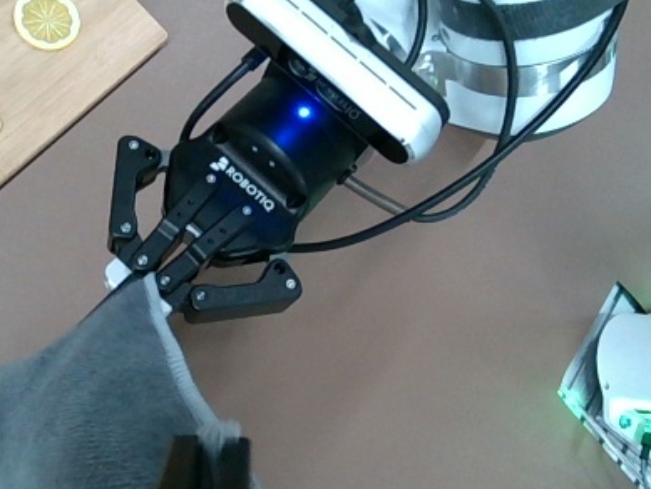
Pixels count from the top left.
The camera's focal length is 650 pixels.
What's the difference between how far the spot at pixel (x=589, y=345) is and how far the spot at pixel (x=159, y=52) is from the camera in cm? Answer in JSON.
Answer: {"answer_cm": 24.4}
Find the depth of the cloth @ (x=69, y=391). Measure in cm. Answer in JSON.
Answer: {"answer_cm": 21.1}
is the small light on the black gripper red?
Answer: No, the light on the gripper is blue.
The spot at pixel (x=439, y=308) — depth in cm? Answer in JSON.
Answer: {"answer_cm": 77.1}
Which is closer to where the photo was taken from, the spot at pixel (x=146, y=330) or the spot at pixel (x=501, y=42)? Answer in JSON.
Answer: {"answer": "spot at pixel (x=146, y=330)"}
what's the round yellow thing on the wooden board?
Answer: A lemon slice
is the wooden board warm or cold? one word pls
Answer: Unknown; a photo can't show its temperature.
